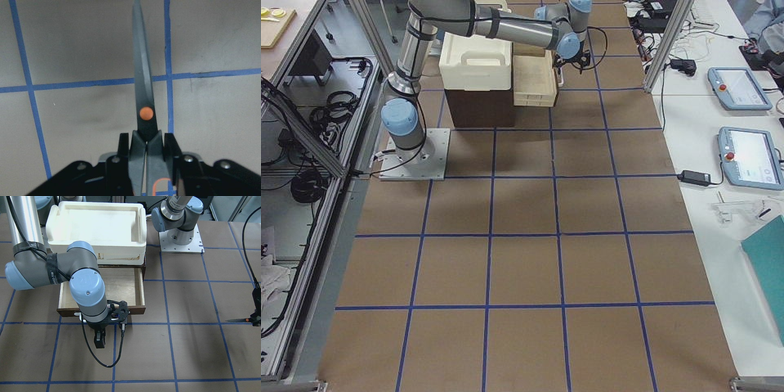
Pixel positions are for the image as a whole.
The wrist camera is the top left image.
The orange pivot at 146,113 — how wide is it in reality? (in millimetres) The width of the orange pivot at 146,113 is 10 millimetres.
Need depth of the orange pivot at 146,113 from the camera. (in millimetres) In this image, the depth of the orange pivot at 146,113 is roughly 143 millimetres.
